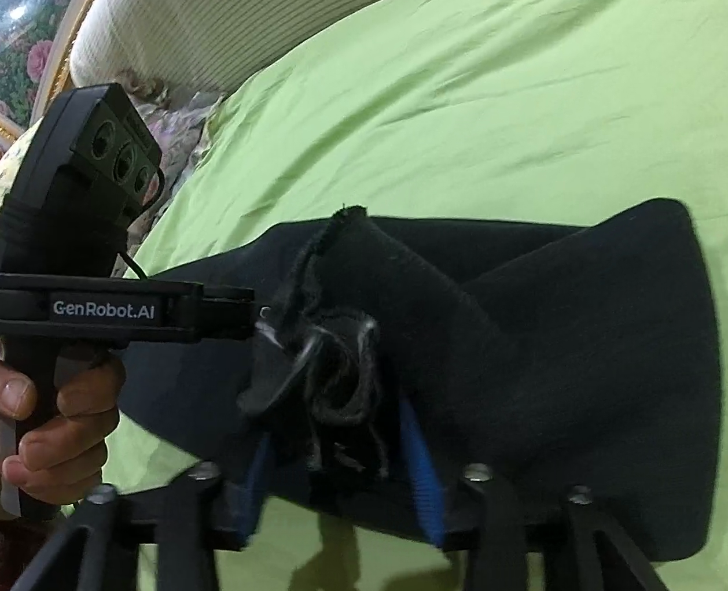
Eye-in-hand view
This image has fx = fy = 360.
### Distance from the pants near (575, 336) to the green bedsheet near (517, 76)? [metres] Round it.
~0.18 metres

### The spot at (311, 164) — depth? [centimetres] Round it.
~26 centimetres

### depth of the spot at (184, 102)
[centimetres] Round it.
~49 centimetres

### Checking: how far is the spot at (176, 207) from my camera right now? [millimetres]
~409 millimetres

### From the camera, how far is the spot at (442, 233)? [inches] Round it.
~6 inches

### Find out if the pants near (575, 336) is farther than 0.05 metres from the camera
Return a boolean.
true

